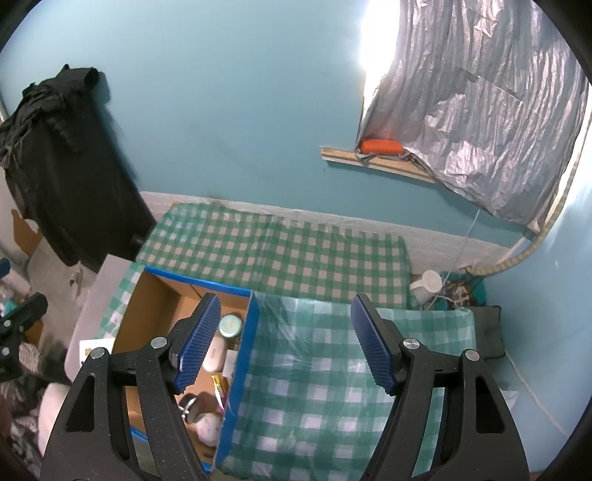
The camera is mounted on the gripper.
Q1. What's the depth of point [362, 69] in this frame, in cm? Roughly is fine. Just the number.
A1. 46

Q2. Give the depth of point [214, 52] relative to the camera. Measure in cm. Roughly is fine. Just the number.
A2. 48

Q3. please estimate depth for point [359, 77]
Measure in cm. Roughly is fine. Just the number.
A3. 49

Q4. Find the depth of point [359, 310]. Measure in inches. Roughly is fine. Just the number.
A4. 4

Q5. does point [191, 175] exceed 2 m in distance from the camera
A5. No.

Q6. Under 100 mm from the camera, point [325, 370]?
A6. No.

